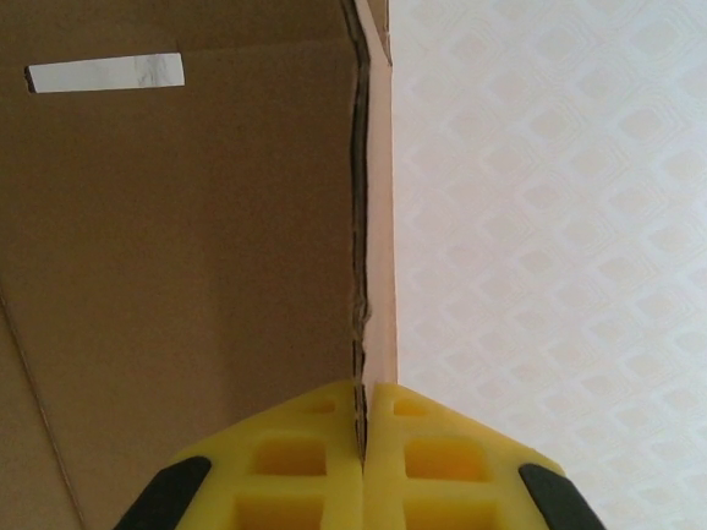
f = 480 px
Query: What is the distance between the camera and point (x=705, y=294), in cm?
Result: 41.0 cm.
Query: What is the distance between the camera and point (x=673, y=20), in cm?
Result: 35.0 cm.
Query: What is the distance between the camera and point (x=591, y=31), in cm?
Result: 37.2 cm.
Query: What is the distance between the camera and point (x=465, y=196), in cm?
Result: 45.9 cm.
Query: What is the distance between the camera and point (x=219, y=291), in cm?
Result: 12.3 cm.
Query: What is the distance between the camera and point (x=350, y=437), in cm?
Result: 7.0 cm.
